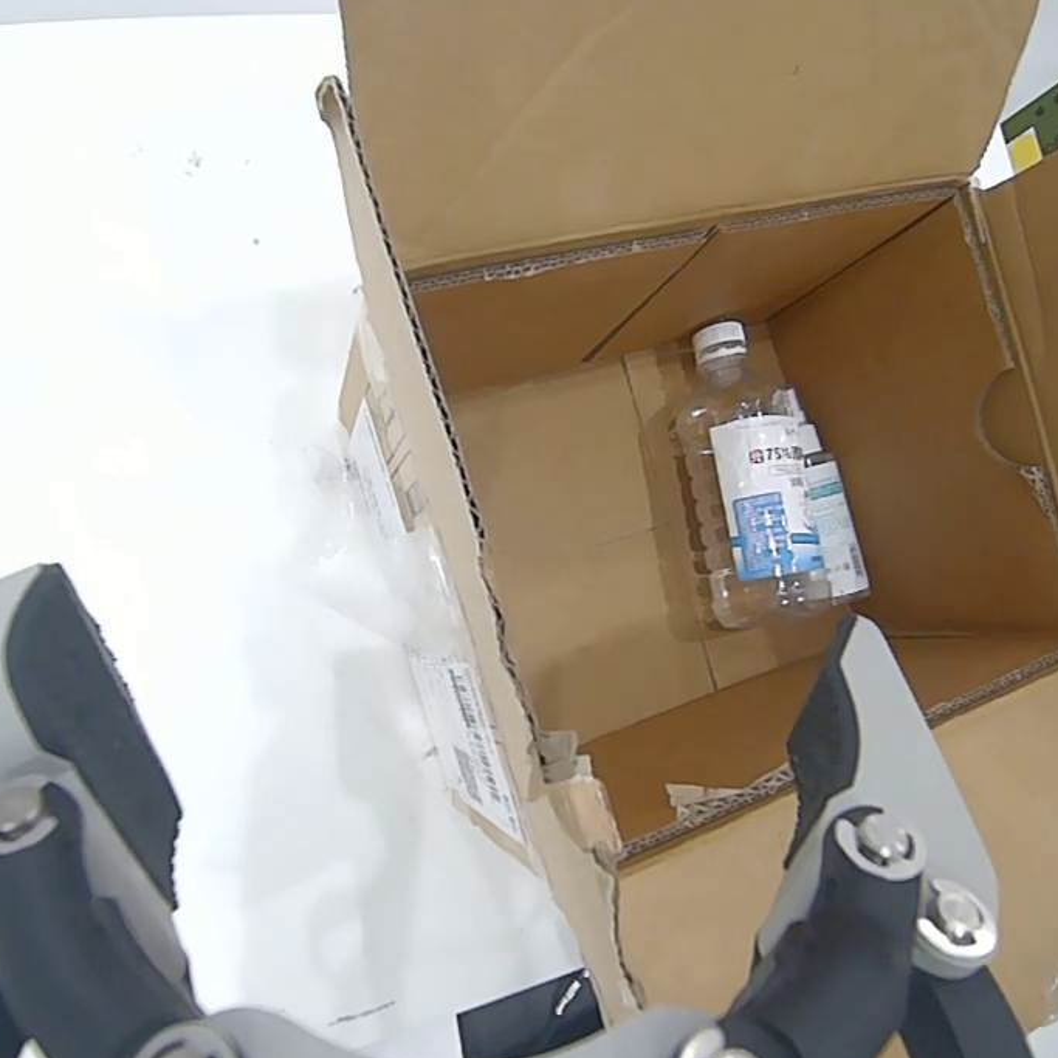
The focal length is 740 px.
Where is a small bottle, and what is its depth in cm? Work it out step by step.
Location: (831, 519)
Endpoints: (805, 424), (851, 595)
Size in the image = √((851 - 805)² + (595 - 424)²) = 177 px
Actual size ≈ 11.0 cm
Depth = focal length × actual size / size in the image = 740 × 11.0 / 177 = 46.0 cm
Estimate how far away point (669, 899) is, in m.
0.276
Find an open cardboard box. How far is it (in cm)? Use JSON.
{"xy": [680, 73], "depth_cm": 26.0}
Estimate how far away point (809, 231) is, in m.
0.343
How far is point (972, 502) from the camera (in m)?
0.392
